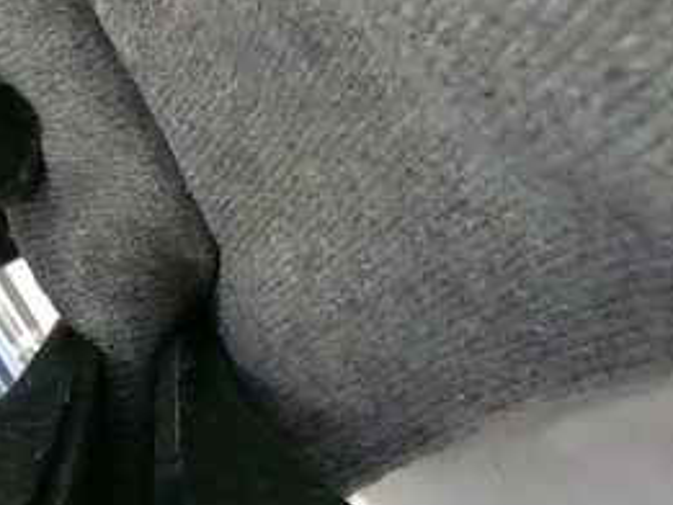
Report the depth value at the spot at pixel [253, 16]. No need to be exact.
4 inches.
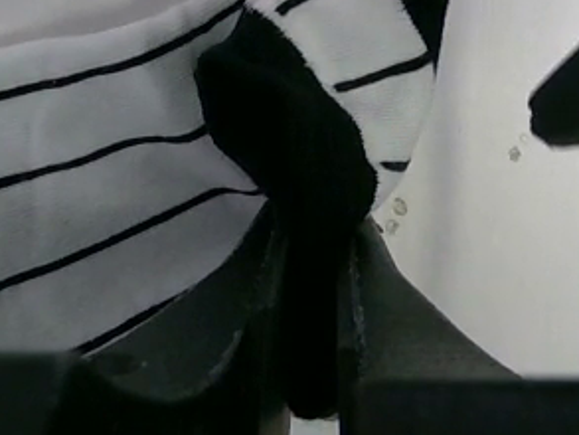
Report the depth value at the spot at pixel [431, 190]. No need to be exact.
8 inches.
